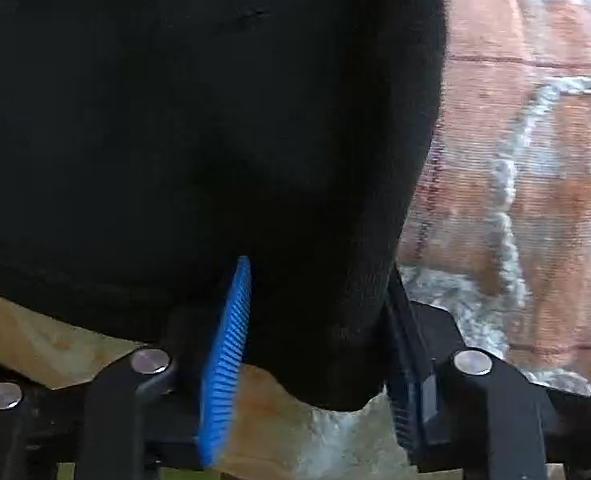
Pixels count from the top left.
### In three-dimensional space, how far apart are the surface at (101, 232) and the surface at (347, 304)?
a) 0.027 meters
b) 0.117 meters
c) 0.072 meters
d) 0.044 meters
c

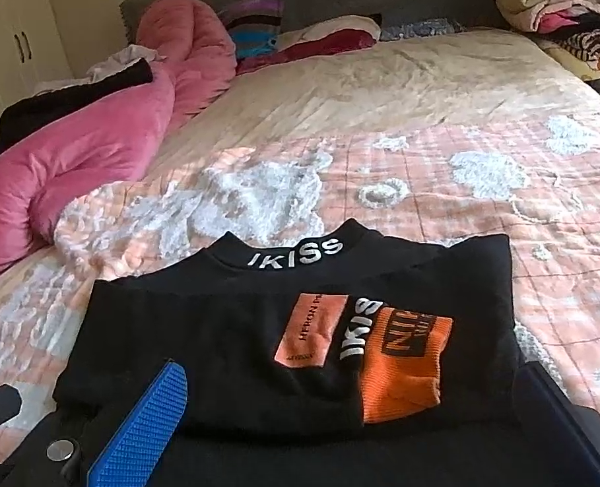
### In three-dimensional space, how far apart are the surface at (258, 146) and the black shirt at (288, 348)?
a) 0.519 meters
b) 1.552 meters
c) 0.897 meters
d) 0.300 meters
a

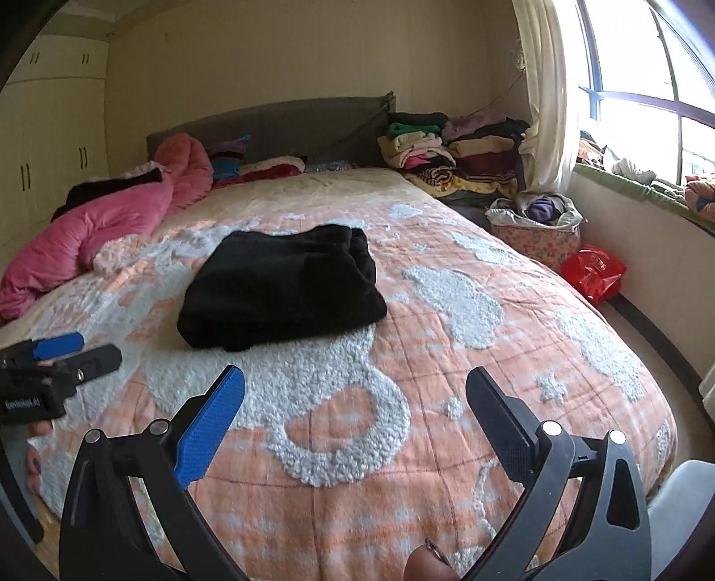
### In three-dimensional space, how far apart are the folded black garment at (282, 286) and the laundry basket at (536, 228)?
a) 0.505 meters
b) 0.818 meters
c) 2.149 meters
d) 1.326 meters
d

